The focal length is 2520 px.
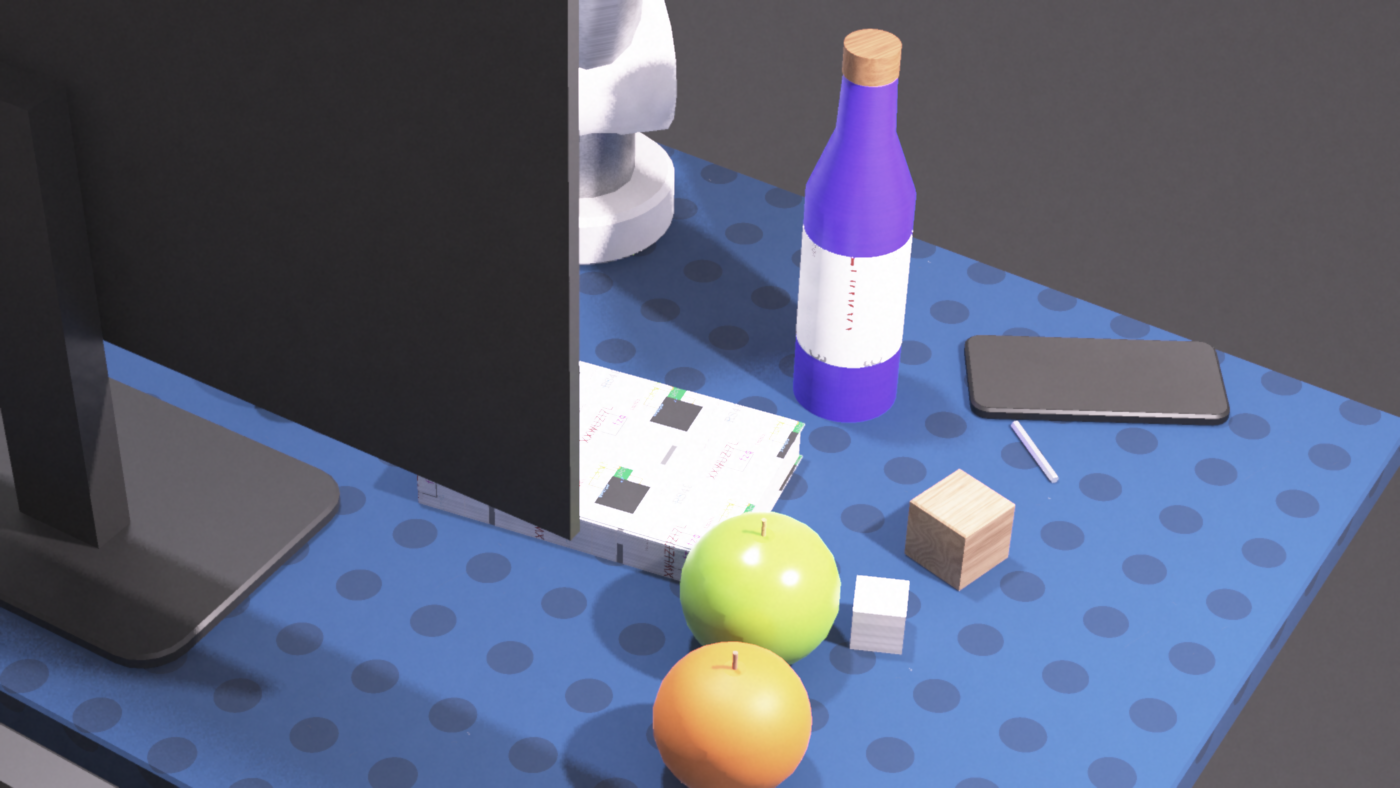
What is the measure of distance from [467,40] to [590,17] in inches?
17.03

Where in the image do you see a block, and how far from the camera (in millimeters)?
(959, 529), 1310 millimeters

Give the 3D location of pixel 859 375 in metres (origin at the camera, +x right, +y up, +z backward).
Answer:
(0.090, 0.010, -1.417)

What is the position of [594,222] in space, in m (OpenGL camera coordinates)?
(-0.064, 0.104, -1.529)

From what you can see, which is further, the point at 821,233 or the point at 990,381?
the point at 990,381

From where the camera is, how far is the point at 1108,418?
1441mm

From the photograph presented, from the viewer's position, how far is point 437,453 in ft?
3.857

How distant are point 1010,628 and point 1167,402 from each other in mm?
210

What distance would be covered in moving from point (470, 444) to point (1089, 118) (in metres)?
1.955

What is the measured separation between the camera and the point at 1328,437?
1440 millimetres

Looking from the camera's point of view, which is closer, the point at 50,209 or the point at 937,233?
the point at 50,209

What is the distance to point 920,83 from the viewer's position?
3.048 metres

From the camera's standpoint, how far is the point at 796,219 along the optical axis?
5.234ft

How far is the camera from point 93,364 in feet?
4.146

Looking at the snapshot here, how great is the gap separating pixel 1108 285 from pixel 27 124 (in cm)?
174.4

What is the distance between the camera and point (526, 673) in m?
1.274

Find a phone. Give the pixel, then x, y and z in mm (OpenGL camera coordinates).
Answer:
(1095, 380), at (229, 8, -1462)

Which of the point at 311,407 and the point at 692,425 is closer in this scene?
the point at 311,407

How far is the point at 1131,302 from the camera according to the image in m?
2.710
